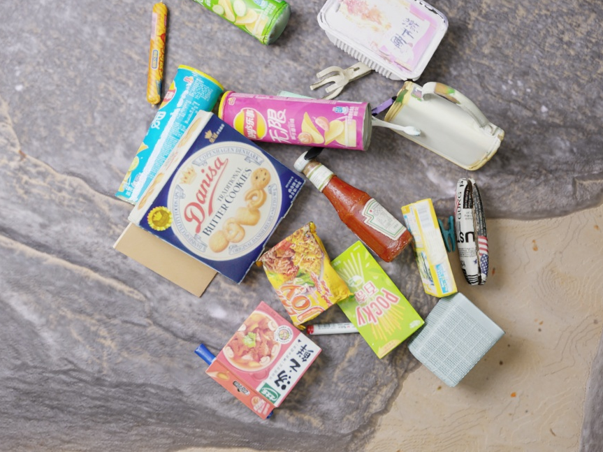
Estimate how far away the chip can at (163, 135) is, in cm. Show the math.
Edges: (204, 72), (134, 204)
Real size across the view ≈ 21.4 cm
Size in pixels = √((204 − 134)² + (204 − 72)²) = 149 px
Focal length ≈ 640 px
Distance from the camera = focal length × real size ÷ size in pixels = 640 × 21.4 ÷ 149 = 91.9 cm
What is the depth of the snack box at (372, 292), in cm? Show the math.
Edges: (336, 257), (402, 341)
Real size across the view ≈ 15.9 cm
Size in pixels = √((402 − 336)² + (341 − 257)²) = 107 px
Distance from the camera = focal length × real size ÷ size in pixels = 640 × 15.9 ÷ 107 = 95.1 cm
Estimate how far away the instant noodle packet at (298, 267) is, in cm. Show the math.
Edges: (284, 239), (325, 310)
Real size across the view ≈ 11.9 cm
Size in pixels = √((325 − 284)² + (310 − 239)²) = 82 px
Distance from the camera = focal length × real size ÷ size in pixels = 640 × 11.9 ÷ 82 = 92.9 cm
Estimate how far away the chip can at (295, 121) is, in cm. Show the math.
Edges: (217, 115), (372, 127)
Real size across the view ≈ 22.2 cm
Size in pixels = √((372 − 217)² + (127 − 115)²) = 155 px
Distance from the camera = focal length × real size ÷ size in pixels = 640 × 22.2 ÷ 155 = 91.7 cm
